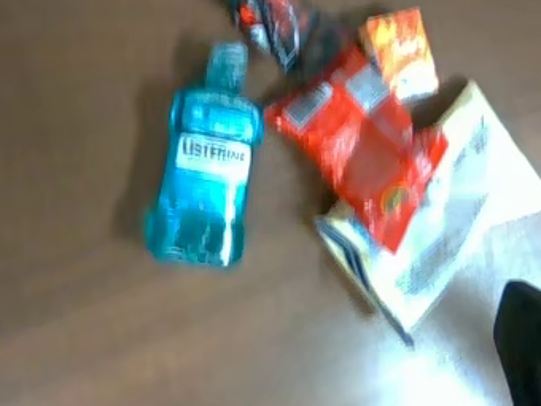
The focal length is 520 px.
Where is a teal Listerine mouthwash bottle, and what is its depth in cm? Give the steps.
Position in the image: (198, 214)
Endpoints: (189, 261), (226, 43)
Size in pixels = sqrt((226 - 189)**2 + (261 - 43)**2) = 221 px
True size ~ 17.4 cm
Depth = focal length * true size / size in pixels = 520 * 17.4 / 221 = 40.9 cm
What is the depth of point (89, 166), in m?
0.411
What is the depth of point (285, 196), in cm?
45.3
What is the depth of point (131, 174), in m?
0.420
